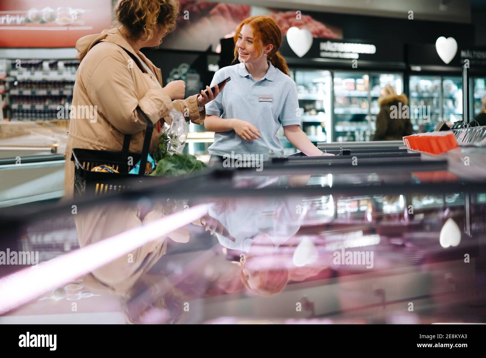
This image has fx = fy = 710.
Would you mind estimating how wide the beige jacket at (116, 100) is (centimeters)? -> 58 cm
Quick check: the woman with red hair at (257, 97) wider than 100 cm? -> no
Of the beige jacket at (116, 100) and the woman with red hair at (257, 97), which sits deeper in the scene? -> the woman with red hair
